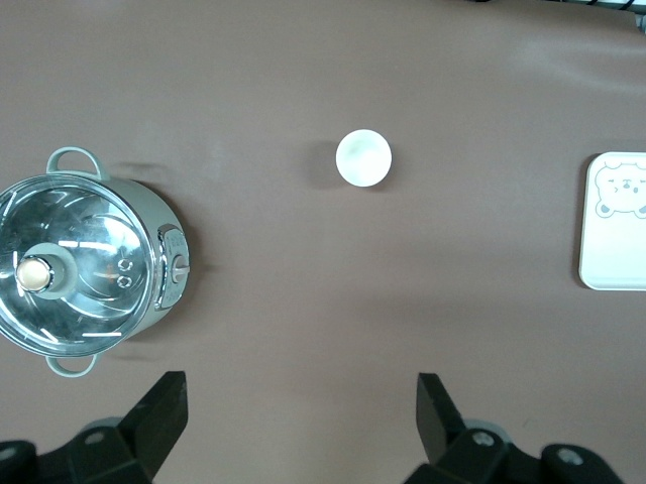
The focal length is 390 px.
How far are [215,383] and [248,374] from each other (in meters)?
0.059

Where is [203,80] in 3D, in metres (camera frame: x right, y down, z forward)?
(-0.193, -0.261, 0.611)

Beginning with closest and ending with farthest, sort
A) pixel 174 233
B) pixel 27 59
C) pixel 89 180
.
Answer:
pixel 89 180 → pixel 174 233 → pixel 27 59

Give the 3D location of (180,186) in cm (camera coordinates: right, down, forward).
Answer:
(-23.5, -9.7, 62.7)

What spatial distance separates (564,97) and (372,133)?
12.97 inches

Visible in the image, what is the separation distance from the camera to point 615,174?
0.620 m

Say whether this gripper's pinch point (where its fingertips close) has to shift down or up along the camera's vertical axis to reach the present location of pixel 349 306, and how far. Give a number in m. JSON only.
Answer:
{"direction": "down", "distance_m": 0.036}

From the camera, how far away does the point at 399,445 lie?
66.7cm

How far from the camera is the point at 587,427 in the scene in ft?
2.177

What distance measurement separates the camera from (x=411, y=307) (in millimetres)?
644

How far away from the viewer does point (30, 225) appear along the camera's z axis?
0.530 m

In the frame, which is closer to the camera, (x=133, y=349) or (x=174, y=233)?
(x=174, y=233)

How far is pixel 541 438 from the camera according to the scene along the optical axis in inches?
26.21

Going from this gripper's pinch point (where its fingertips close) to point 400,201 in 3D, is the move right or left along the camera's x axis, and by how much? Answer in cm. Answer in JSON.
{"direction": "right", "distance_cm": 12.9}

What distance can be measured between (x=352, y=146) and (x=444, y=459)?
49.1 centimetres

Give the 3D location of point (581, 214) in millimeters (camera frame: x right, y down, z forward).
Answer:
(415, -52, 630)

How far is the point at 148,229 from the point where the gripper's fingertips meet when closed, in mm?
418

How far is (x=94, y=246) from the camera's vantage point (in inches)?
22.45

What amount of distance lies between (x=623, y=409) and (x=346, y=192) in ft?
1.963

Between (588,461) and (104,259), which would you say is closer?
(588,461)

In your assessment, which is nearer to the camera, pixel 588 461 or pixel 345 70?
pixel 588 461

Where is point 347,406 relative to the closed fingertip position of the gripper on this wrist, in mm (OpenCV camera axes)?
(47, 210, 497)

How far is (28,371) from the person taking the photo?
65.6cm

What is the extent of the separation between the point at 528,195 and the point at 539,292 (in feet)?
0.533

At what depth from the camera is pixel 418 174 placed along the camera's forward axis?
0.625 m

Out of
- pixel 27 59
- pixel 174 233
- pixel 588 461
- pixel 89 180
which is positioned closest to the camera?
pixel 588 461

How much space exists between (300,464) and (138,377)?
313mm
